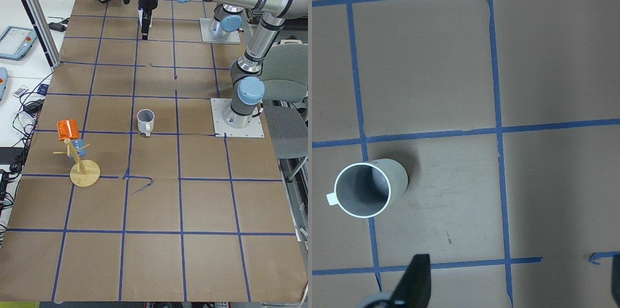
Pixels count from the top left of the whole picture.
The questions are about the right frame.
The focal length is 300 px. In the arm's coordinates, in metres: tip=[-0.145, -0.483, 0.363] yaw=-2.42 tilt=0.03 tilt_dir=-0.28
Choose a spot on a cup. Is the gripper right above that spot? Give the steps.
Cup: at (365, 188)
Going straight down, the gripper lands at: (506, 171)
Offset right in the image: about -0.246 m
Offset up in the image: about -0.028 m
Image right, in the arm's axes = (cos(yaw), sin(yaw)) = (cos(-2.42), sin(-2.42)) = (-0.751, -0.661)
Image up, in the arm's axes = (-sin(yaw), cos(yaw)) = (0.661, -0.751)
Move = offset right * image right + offset up * image up = -0.246 * (-0.751, -0.661) + (-0.028) * (0.661, -0.751) = (0.166, 0.184) m
New position = tip + move = (-0.145, -0.483) + (0.166, 0.184) = (0.021, -0.299) m
Distance to move = sqrt(0.166^2 + 0.184^2) = 0.248 m
Lined up (within 0.02 m)? 0.248 >= 0.02, so no
